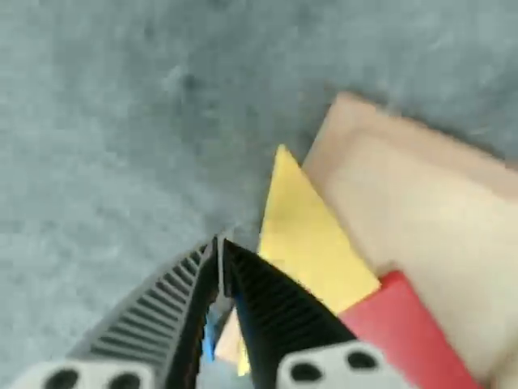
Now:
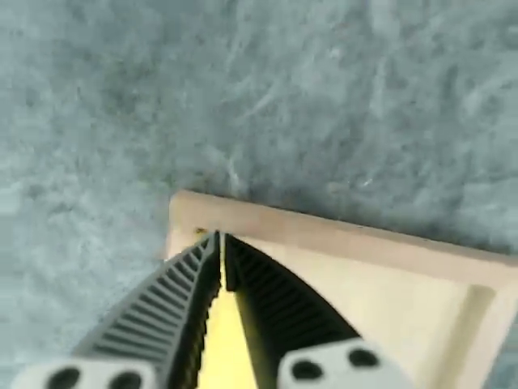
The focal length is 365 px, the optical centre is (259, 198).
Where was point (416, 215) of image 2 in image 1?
out of view
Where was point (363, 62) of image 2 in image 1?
out of view
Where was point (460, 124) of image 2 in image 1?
out of view
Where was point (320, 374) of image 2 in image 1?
on the gripper
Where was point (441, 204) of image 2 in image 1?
out of view
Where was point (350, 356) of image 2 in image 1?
on the gripper
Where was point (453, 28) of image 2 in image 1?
out of view
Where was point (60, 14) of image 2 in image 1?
out of view
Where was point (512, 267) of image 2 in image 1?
out of view
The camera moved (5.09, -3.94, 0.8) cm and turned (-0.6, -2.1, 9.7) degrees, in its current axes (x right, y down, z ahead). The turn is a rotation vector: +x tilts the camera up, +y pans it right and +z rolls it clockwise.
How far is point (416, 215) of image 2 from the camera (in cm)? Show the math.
Same point in image 1: out of view, so can't triangulate
Estimated depth ≈ 12.2 cm
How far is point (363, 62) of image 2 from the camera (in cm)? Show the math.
Same point in image 1: out of view, so can't triangulate
Estimated depth ≈ 10.6 cm
